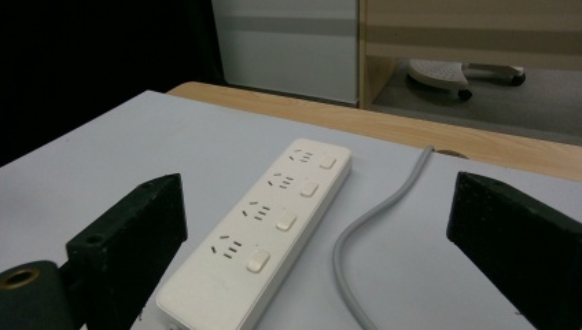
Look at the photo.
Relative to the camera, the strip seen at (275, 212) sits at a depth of two hundred fifty-eight millimetres.
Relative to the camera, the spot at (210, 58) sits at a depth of one thousand three hundred sixty-three millimetres.
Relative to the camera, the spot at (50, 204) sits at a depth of three hundred fifty-two millimetres.
